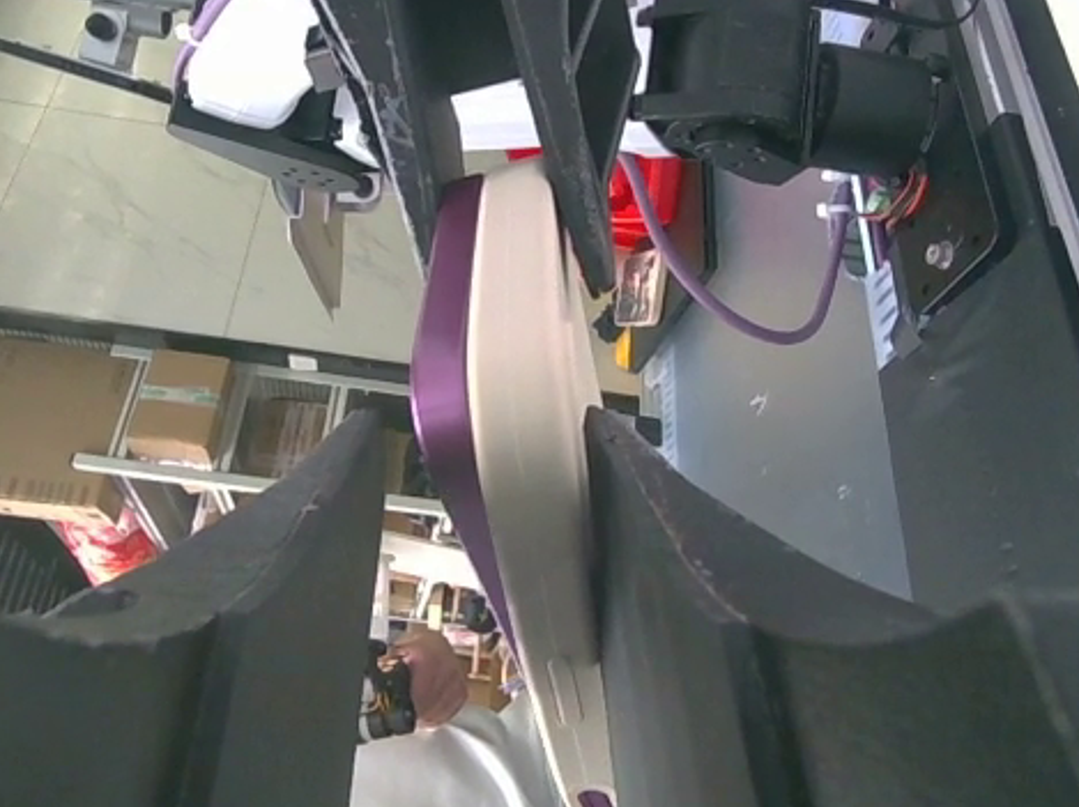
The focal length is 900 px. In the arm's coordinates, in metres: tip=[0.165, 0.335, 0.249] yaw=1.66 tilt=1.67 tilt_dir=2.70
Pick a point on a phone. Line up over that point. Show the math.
Phone: at (511, 375)
Spot straight below the gripper: right of the image
Gap right in the image ≈ 0.017 m, ignoring height (the point only appears left of the landing spot because of the viewpoint)
Gap up in the image ≈ -0.021 m
Image right, in the arm's axes = (cos(yaw), sin(yaw)) = (cos(1.66), sin(1.66)) = (-0.089, 0.996)
Image up, in the arm's axes = (-sin(yaw), cos(yaw)) = (-0.996, -0.089)
Move = gap right × image right + gap up × image up = 0.017 × (-0.089, 0.996) + (-0.021) × (-0.996, -0.089) = (0.019, 0.019) m
New position = tip + move = (0.165, 0.335) + (0.019, 0.019) = (0.184, 0.354) m
Length of the move = √(0.019² + 0.019²) = 0.027 m
Already lined up (within 0.02 m)? 0.027 ≥ 0.02, so no
